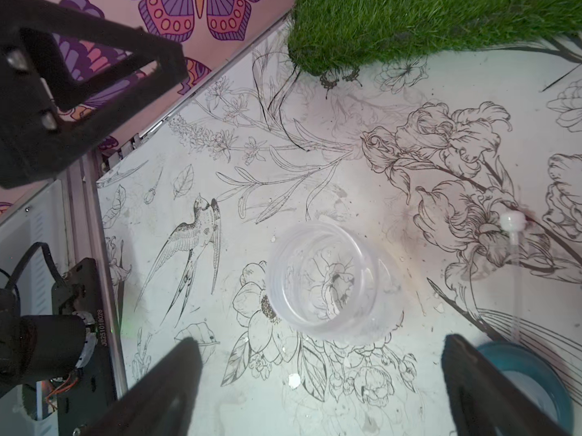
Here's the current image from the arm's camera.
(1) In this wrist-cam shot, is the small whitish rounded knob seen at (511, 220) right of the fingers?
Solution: yes
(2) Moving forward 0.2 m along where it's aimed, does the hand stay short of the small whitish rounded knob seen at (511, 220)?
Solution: no
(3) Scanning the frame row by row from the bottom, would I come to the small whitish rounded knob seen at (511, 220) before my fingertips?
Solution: no
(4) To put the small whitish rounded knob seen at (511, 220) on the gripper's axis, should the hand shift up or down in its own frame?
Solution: down
